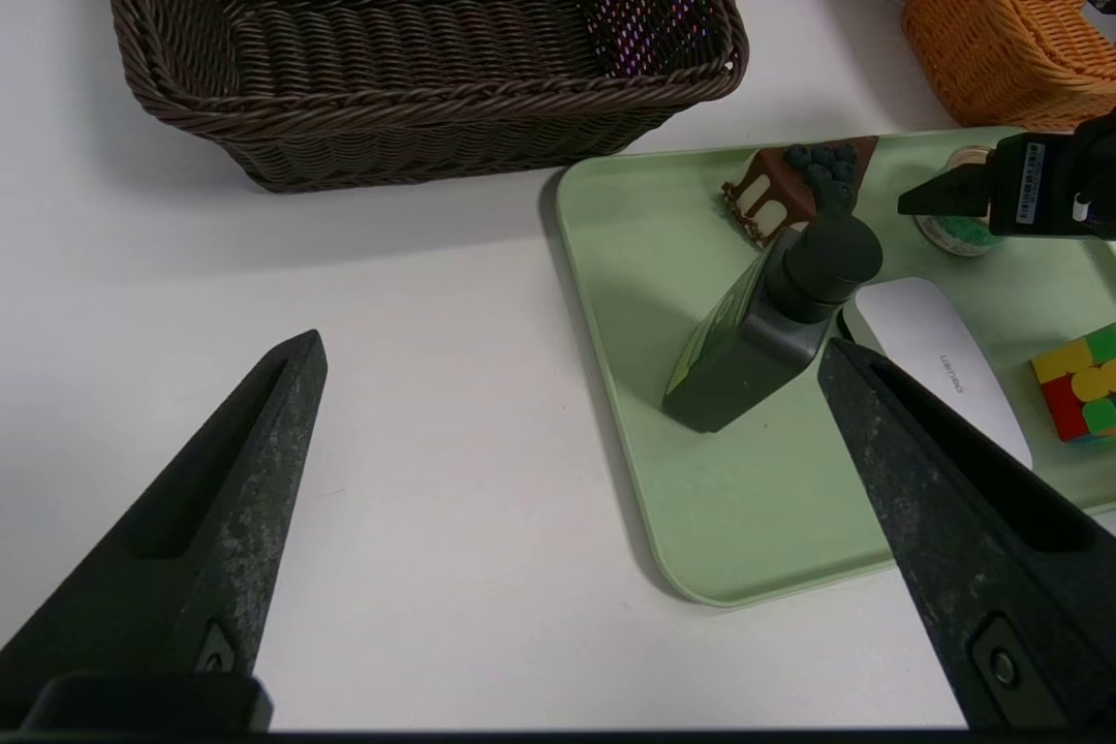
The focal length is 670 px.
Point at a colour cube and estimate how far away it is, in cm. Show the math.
Pixel: (1110, 378)
Endpoints: (1106, 327), (1108, 439)
Span in pixels = sqrt((1108 - 1106)^2 + (439 - 327)^2) = 112 px
Real span ≈ 6.4 cm
Depth = focal length * real span / span in pixels = 670 * 6.4 / 112 = 38.3 cm
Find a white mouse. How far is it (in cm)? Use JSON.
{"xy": [903, 321], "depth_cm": 37.6}
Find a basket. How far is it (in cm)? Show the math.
Pixel: (383, 106)
Endpoints: (134, 96), (723, 96)
Span in pixels = 723 - 134 = 589 px
Real span ≈ 27.1 cm
Depth = focal length * real span / span in pixels = 670 * 27.1 / 589 = 30.8 cm
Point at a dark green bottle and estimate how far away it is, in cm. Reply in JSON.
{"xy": [755, 342], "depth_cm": 27.6}
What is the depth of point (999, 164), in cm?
34.1
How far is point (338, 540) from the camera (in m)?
0.316
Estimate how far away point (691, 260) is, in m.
0.405
